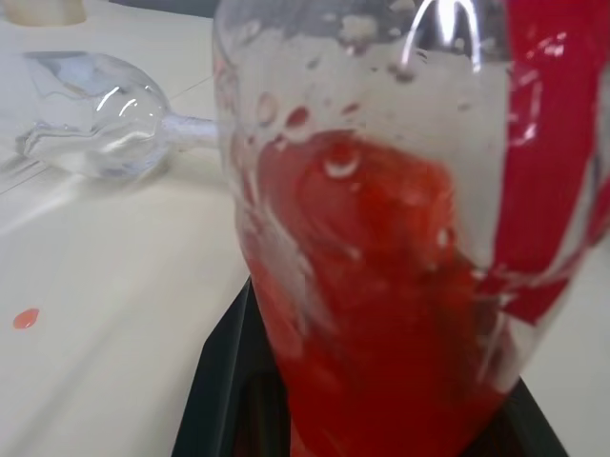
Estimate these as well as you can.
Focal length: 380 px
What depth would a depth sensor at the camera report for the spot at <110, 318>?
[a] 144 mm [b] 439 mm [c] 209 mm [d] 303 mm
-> a
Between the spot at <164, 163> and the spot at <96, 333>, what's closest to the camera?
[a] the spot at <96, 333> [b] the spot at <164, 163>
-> a
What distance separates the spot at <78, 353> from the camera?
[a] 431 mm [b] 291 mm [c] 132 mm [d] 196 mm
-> c
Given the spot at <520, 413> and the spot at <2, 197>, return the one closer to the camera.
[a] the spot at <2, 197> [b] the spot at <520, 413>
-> b
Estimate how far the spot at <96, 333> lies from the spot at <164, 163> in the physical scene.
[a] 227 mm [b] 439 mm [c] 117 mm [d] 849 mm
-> c
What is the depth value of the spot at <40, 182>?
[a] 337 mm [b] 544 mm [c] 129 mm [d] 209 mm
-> d
